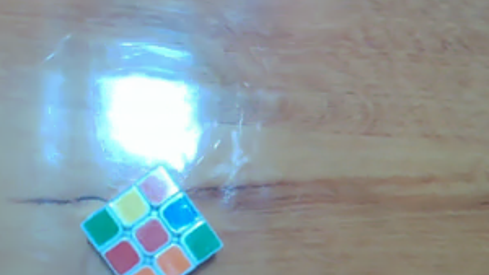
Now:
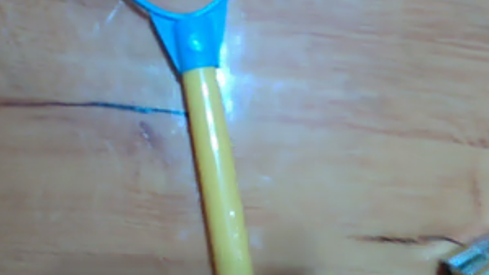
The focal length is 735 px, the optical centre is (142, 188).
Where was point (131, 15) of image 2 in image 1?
out of view
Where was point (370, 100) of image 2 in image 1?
[25, 75]
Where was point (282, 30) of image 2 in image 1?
out of view
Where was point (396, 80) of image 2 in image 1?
[49, 56]
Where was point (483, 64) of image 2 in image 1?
[126, 39]
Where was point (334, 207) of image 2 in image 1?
out of view
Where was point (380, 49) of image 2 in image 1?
[33, 29]
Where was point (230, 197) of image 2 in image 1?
out of view
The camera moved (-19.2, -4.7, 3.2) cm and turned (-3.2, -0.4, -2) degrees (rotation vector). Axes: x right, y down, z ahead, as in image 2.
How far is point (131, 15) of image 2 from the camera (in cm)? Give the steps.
Match in image 1: out of view, so can't triangulate
Estimated depth ~ 41.3 cm
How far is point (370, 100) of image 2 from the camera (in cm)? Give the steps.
Match in image 1: (25, 75)
Lens distortion: small
With the camera's turn undone = (25, 75) rotated by (3.2, 0.4, 2) degrees = (34, 29)
Disparity in x = 34 - 370 = -336 px
Pixels from centre = 34 - 142 = -108 px
Depth = (focal length * move right - pixels from centre * move ahead) / disparity = (735 * (-19.2) - (-108) * 3.2) / (-336) = (-14112 - (-345.6)) / (-336) = -13766.4 / (-336) = 41.0 cm
